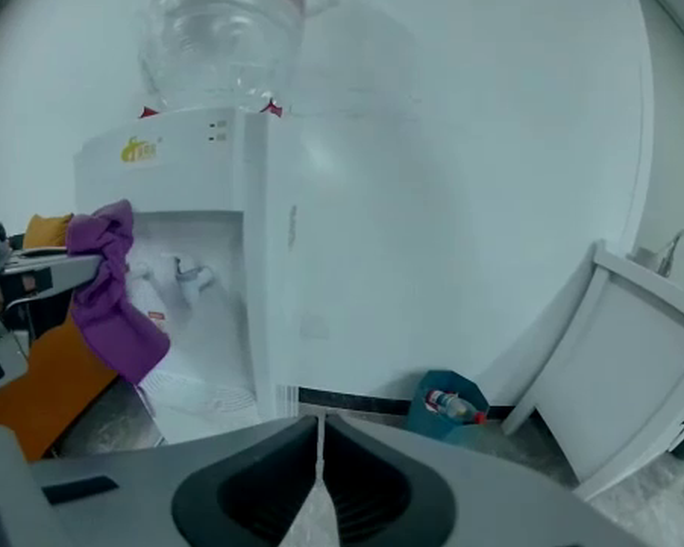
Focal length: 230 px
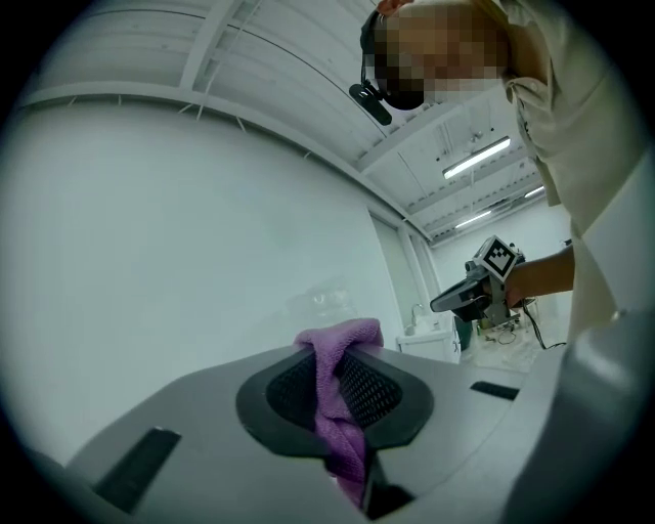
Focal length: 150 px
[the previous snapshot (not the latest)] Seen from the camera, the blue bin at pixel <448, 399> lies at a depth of 61.0 cm.
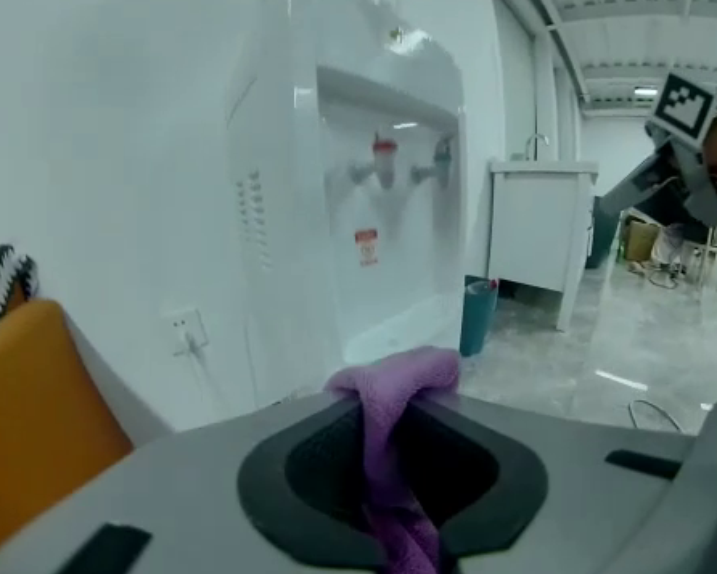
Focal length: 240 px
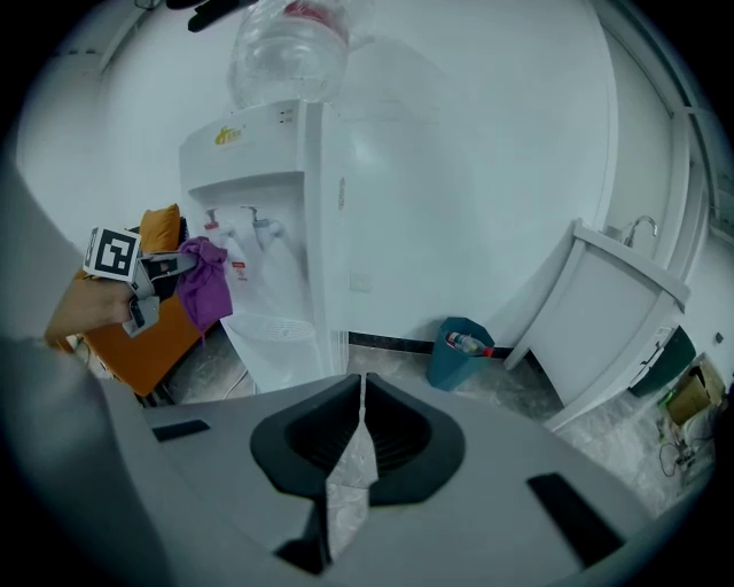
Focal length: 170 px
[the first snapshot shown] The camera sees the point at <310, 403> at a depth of 81.9 cm.
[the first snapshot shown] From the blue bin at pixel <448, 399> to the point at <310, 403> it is 52.6 cm.
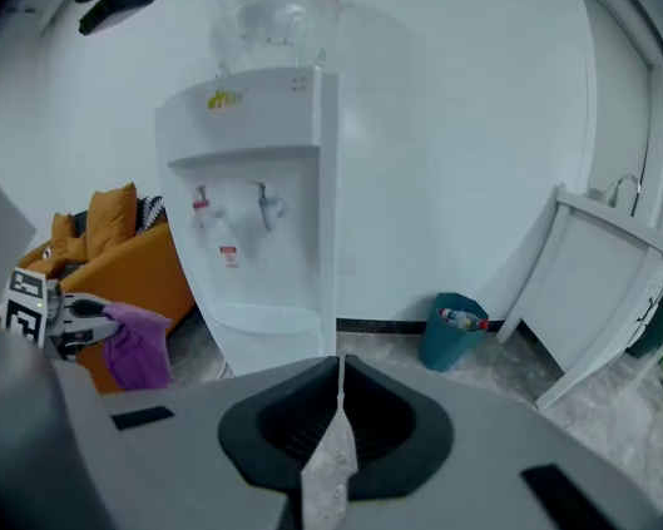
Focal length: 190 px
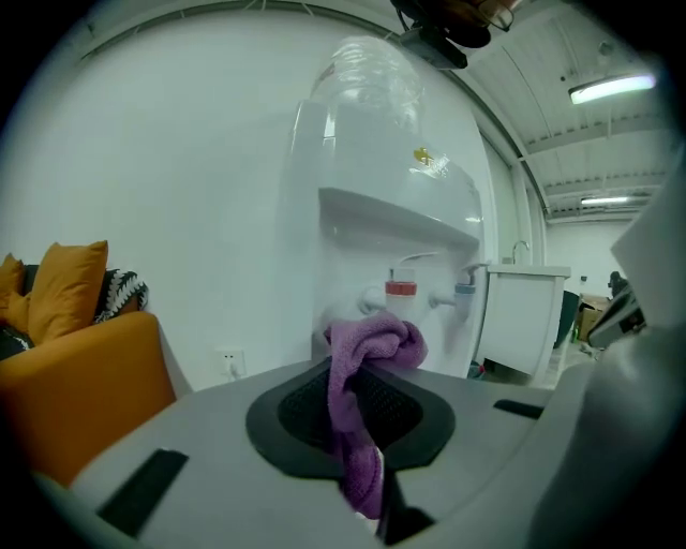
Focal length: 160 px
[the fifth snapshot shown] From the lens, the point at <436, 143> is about 48.8 cm away.
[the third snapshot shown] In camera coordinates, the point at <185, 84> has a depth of 34.8 cm.
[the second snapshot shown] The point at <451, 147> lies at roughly 173.0 cm from the camera.
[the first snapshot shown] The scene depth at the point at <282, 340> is 37.8 cm.
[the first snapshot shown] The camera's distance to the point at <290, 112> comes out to 50.6 cm.
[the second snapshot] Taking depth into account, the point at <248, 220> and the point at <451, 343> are 183.9 cm apart.
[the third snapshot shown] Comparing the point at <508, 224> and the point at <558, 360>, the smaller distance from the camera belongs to the point at <558, 360>.
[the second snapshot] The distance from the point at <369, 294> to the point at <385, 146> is 176.2 cm.
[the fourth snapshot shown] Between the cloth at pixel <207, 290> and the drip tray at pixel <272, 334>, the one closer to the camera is the cloth.
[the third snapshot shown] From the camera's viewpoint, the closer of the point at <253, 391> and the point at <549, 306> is the point at <253, 391>.
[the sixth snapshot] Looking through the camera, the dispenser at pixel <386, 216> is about 14.1 cm away.
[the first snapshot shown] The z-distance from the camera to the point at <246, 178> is 20.9 cm.
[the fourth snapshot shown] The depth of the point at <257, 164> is 18.9 cm.
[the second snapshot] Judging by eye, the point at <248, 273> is 67.1 cm from the camera.
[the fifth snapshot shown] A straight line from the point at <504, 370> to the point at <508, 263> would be 52.6 cm long.
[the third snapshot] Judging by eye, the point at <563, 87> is 223.5 cm from the camera.
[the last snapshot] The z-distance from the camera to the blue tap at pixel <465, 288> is 16.8 cm.
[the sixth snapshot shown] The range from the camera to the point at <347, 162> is 11.8 cm.
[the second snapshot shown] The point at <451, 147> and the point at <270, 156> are 275.5 cm apart.
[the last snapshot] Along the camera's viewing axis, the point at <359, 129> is 12.2 cm out.
